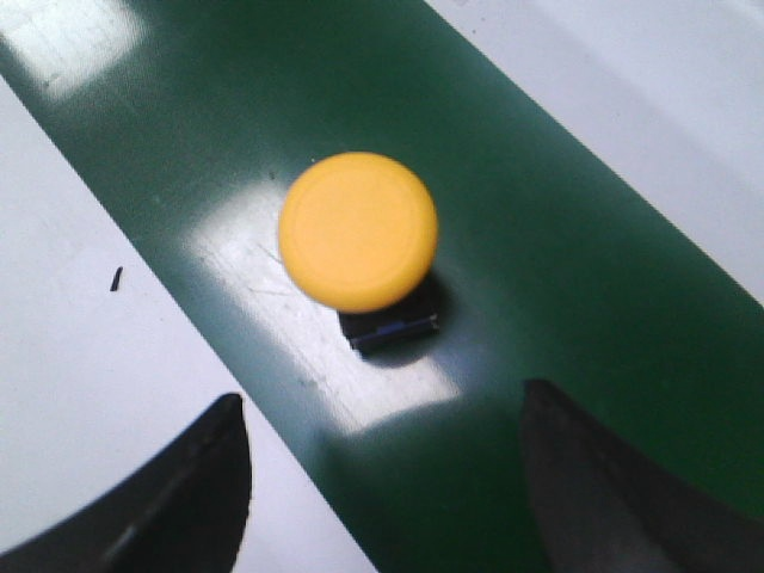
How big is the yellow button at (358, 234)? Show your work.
Real size ≈ 3.7 cm
Edges: (358, 153), (358, 312)
Size in pixels = 312 - 153 = 159 px
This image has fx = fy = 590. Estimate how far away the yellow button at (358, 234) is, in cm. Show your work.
Depth = focal length × real size / size in pixels = 590 × 3.7 / 159 = 13.7 cm
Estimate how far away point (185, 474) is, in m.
0.083
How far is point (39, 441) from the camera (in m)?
0.273
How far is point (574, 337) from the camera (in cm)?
19.7
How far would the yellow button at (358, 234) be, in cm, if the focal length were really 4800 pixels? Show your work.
Depth = focal length × real size / size in pixels = 4800 × 3.7 / 159 = 111.7 cm
